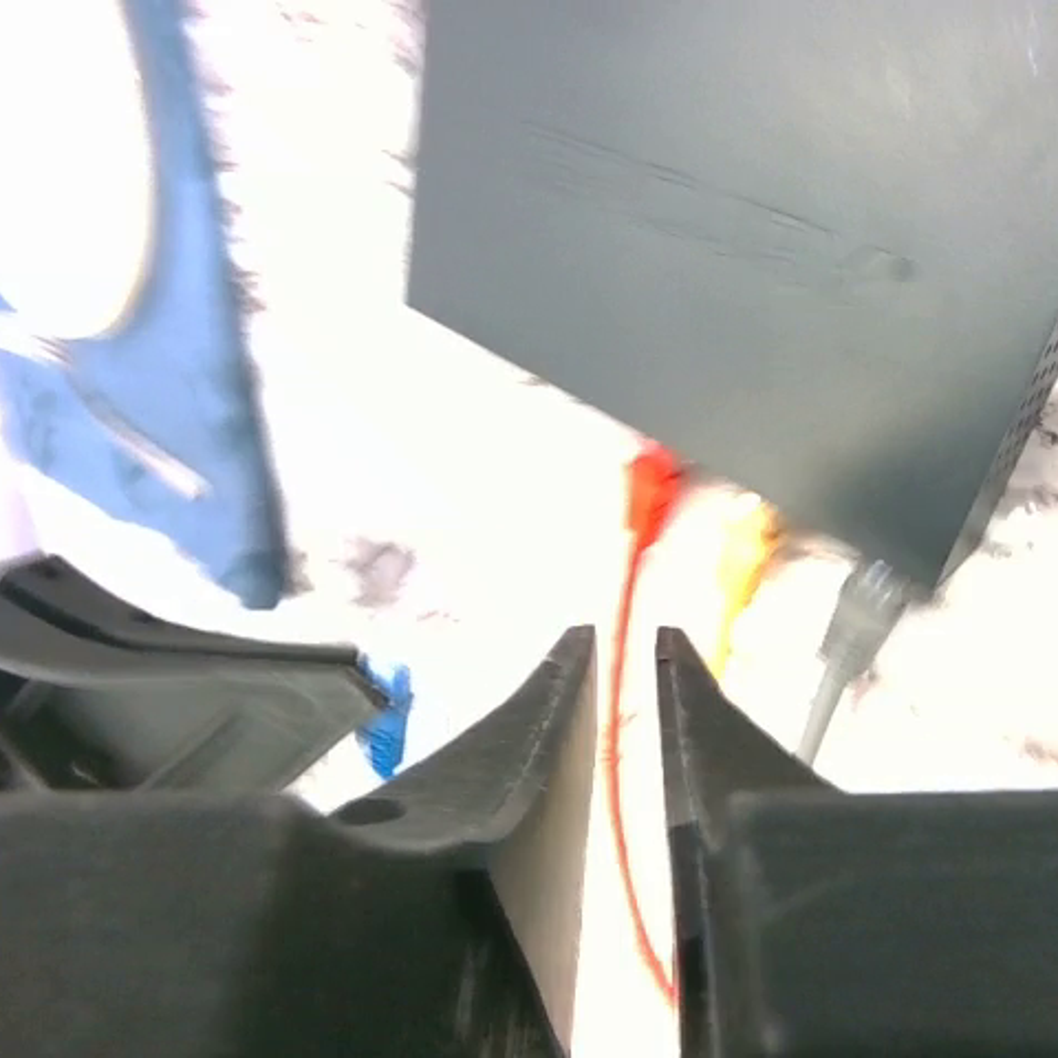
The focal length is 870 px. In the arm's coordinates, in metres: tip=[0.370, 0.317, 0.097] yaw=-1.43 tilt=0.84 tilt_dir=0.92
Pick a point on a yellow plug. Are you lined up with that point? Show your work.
Yellow plug: at (754, 534)
Spot straight below the gripper: (825, 539)
Gap right in the picture ≈ -0.011 m
Gap up in the picture ≈ 0.004 m
Picture right, in the arm's axes = (cos(yaw), sin(yaw)) = (cos(-1.43), sin(-1.43)) = (0.140, -0.990)
Picture up, in the arm's axes = (-sin(yaw), cos(yaw)) = (0.990, 0.140)
Move = gap right × picture right + gap up × picture up = -0.011 × (0.140, -0.990) + 0.004 × (0.990, 0.140) = (0.002, 0.011) m
Target = tip + move = (0.370, 0.317) + (0.002, 0.011) = (0.372, 0.328) m
Distance to move = √(0.002² + 0.011²) = 0.011 m
Lined up (within 0.02 m)? 0.011 < 0.02, so yes
